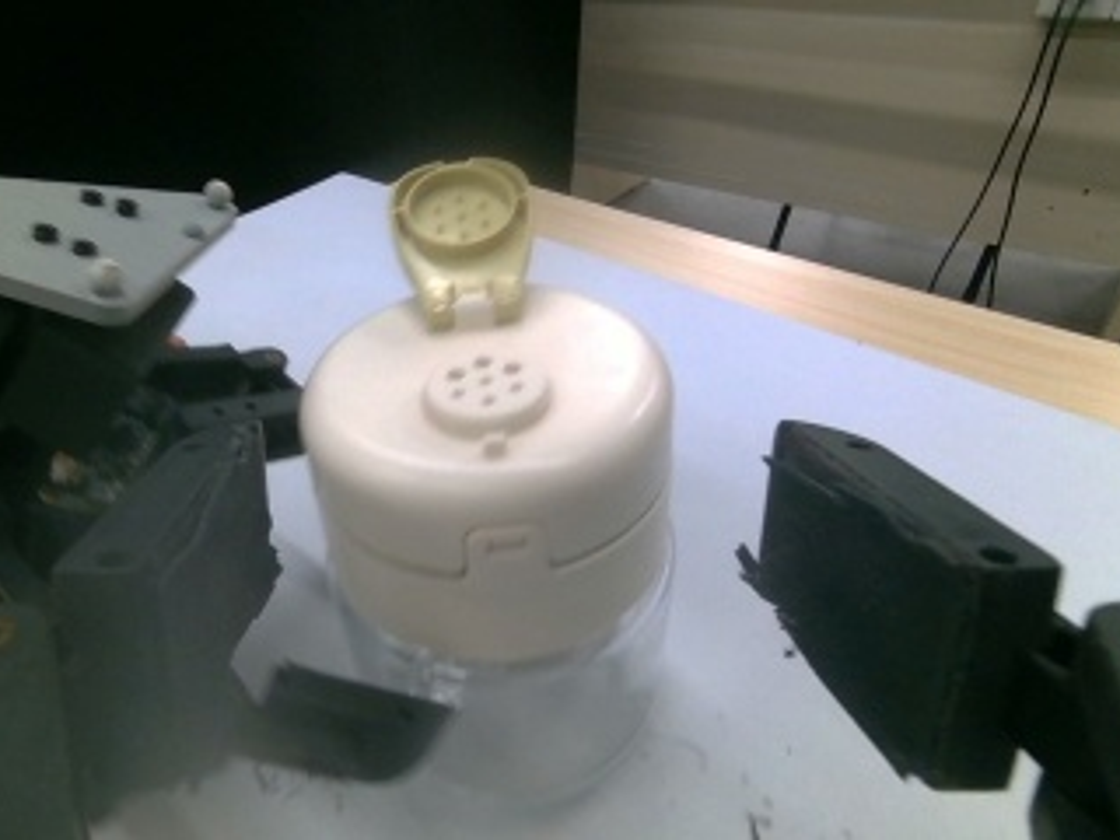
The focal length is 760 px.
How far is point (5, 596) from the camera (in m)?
0.140
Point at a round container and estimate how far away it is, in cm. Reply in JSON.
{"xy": [491, 432], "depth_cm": 13.7}
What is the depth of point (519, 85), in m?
1.173
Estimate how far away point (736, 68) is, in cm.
135.2
